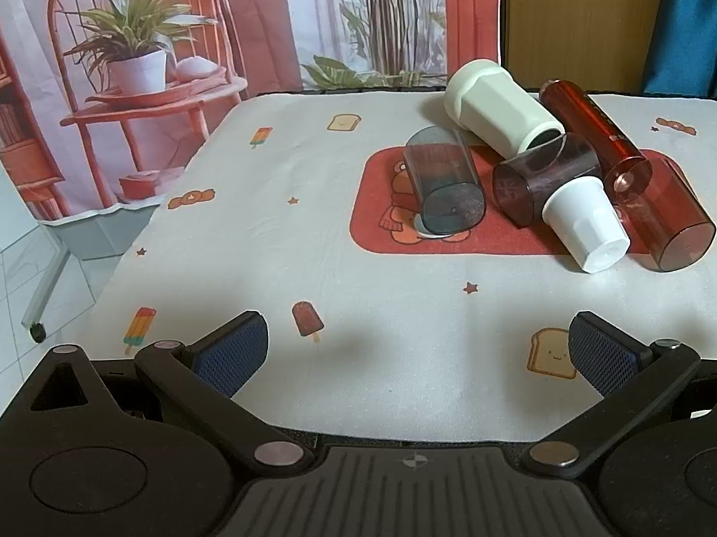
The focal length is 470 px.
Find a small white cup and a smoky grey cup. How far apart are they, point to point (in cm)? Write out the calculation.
Small white cup: pixel (587, 219), depth ≈ 36.9 cm
Smoky grey cup: pixel (446, 182), depth ≈ 40.2 cm
Gap in the image plane ≈ 11.9 cm
Depth gap = 40.2 − 36.9 = 3.3 cm
Total distance = √(gap in the image plane² + depth gap²) = √(11.9² + 3.3²) = 12.3 cm
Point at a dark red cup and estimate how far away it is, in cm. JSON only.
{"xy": [672, 213], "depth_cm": 36.2}
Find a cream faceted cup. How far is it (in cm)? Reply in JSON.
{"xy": [500, 110], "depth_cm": 48.1}
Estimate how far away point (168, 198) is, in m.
0.50
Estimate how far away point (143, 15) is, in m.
0.70
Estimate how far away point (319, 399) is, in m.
0.31
